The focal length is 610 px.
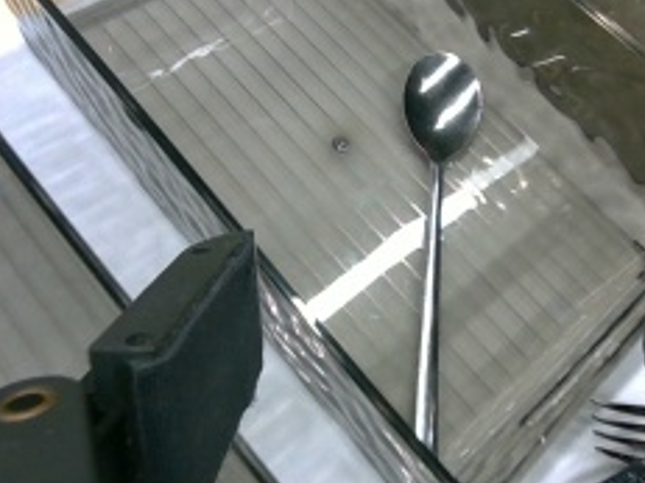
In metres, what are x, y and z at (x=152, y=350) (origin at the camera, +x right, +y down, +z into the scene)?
(-0.018, 0.012, 0.069)

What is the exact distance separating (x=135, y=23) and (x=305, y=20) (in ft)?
0.256

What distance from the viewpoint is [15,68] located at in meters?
0.272

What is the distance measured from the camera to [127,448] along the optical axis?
7.0 cm

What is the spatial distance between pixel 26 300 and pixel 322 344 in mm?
126

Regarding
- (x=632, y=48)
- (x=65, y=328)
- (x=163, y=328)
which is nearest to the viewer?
(x=163, y=328)

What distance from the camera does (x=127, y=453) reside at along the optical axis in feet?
0.228

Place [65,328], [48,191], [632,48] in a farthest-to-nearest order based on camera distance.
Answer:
[48,191]
[65,328]
[632,48]

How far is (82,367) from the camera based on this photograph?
21.9cm

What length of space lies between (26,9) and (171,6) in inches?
3.34

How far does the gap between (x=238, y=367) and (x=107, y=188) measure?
177 mm

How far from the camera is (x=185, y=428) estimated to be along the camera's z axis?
75mm

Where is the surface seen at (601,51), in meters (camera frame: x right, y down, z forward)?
(0.105, -0.072, 0.214)

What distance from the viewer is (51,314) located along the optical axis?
22.7 cm

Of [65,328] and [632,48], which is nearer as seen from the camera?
[632,48]

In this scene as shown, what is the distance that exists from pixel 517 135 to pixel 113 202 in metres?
0.177

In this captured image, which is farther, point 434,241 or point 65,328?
point 434,241

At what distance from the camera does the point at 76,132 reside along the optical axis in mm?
260

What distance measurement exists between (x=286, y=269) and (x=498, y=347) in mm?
88

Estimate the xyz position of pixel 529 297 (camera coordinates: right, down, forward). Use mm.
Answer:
(84, 23, 239)

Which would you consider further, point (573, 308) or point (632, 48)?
point (573, 308)

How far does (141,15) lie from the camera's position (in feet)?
0.960

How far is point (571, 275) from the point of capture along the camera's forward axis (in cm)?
24.4
